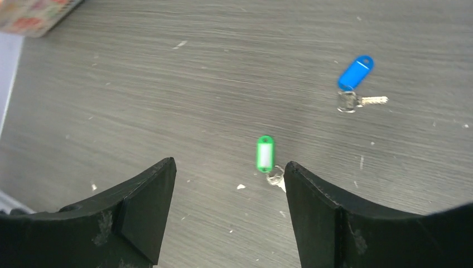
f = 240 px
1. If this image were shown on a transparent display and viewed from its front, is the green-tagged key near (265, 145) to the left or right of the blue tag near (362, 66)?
Left.
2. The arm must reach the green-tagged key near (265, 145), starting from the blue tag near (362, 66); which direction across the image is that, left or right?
Left.
